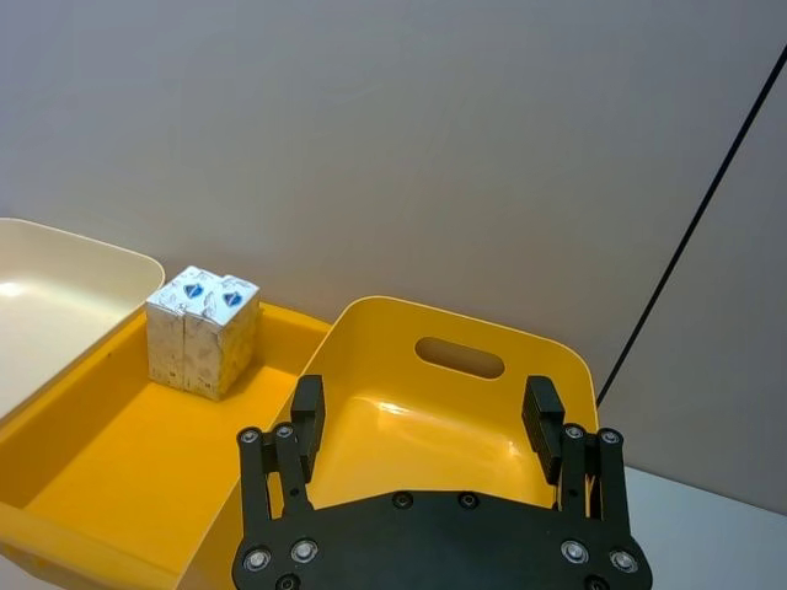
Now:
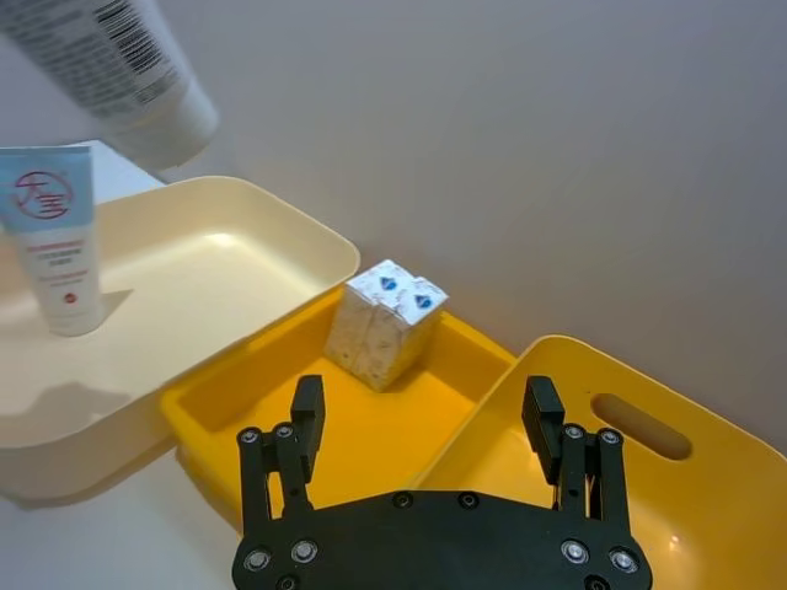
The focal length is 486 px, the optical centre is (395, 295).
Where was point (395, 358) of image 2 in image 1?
[220, 362]
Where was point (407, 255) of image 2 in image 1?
[212, 256]
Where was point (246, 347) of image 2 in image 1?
[45, 396]
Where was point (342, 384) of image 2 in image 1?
[178, 403]
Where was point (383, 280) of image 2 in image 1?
[187, 288]
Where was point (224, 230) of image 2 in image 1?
[9, 278]
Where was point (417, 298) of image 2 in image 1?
[226, 296]
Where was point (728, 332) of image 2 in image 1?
[500, 256]
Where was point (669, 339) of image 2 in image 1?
[459, 275]
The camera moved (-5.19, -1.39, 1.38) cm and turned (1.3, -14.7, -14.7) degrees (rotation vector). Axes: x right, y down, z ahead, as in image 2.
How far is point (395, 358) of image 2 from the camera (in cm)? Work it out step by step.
Match in image 1: (220, 362)
Lens distortion: small
With the camera's turn undone = (220, 362) rotated by (-1.3, 14.7, 14.7) degrees = (338, 340)
Disparity in x = 338 - 395 = -57 px
Pixels from centre = 338 - 395 = -57 px
Depth = (focal length * move right - pixels from centre * move ahead) / disparity = (486 * (-5.19) - (-57) * 1.38) / (-57) = (-2522.34 - (-78.66)) / (-57) = -2443.68 / (-57) = 42.9 cm
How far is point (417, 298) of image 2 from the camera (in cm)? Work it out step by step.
Match in image 1: (226, 296)
Lens distortion: small
With the camera's turn undone = (226, 296) rotated by (-1.3, 14.7, 14.7) degrees = (359, 281)
Disparity in x = 359 - 417 = -58 px
Pixels from centre = 359 - 395 = -36 px
Depth = (focal length * move right - pixels from centre * move ahead) / disparity = (486 * (-5.19) - (-36) * 1.38) / (-58) = (-2522.34 - (-49.68)) / (-58) = -2472.66 / (-58) = 42.6 cm
